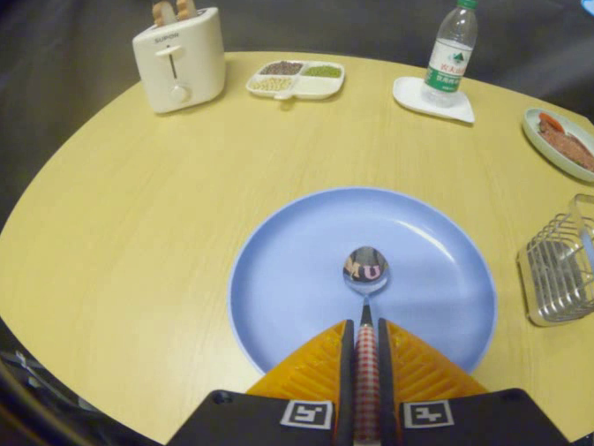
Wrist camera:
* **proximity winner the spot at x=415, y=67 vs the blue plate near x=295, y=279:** blue plate near x=295, y=279
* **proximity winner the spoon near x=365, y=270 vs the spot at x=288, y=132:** spoon near x=365, y=270
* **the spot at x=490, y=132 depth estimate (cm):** 37.1
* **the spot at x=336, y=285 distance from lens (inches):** 8.9
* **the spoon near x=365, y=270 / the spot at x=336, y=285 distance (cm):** 3.0
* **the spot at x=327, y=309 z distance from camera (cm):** 21.4
